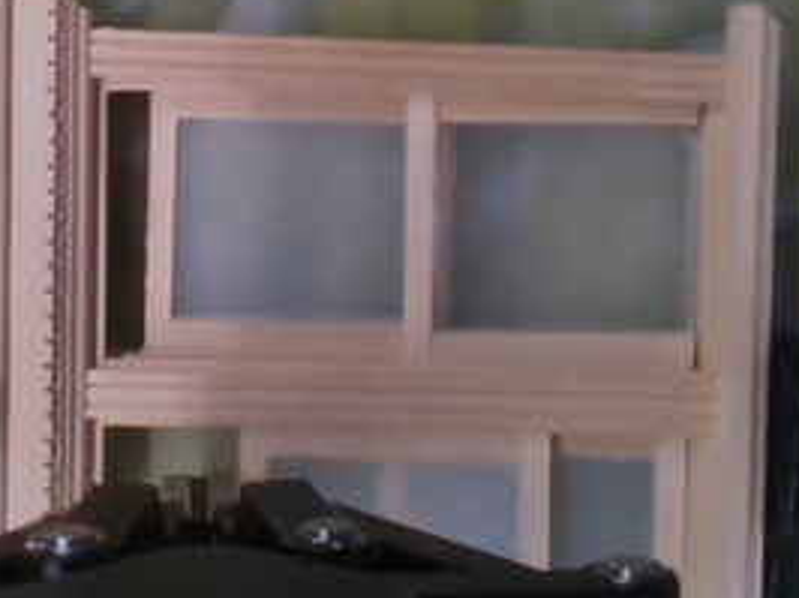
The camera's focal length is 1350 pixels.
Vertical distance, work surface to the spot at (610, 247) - 0.000 m
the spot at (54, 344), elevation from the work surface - 0.019 m
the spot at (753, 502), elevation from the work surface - 0.027 m
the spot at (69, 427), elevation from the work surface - 0.018 m
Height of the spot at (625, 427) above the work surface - 0.020 m
